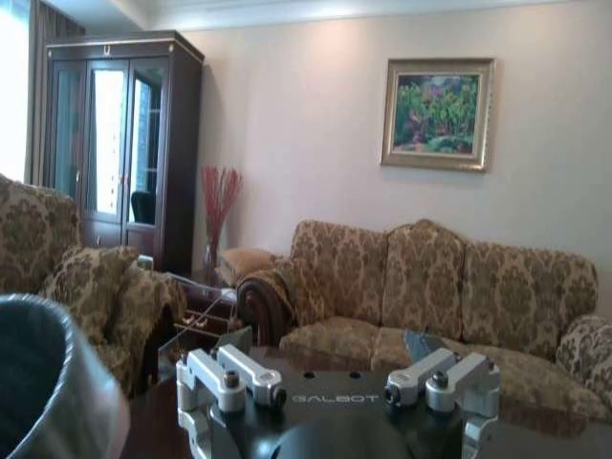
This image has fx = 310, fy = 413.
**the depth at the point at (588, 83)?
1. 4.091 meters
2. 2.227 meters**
2. 2.227 meters

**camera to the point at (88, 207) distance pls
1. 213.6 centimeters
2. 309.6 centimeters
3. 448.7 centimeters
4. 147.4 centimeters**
2. 309.6 centimeters

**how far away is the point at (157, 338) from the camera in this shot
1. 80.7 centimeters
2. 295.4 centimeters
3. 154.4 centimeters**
3. 154.4 centimeters

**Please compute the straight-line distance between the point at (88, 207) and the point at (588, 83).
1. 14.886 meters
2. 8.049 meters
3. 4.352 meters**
3. 4.352 meters

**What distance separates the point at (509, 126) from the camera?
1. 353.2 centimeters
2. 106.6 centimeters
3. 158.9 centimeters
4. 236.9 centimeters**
4. 236.9 centimeters

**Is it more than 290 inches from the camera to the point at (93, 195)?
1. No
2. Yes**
1. No

